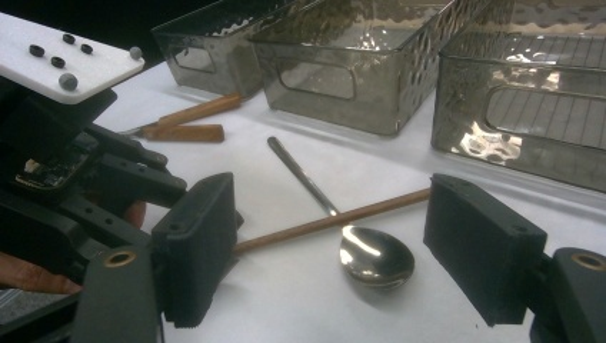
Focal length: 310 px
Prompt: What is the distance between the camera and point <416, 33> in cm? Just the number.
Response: 23.4

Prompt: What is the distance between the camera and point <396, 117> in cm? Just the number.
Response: 25.5

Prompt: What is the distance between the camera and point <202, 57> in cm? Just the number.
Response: 36.5

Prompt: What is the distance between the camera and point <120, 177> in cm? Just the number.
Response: 17.9

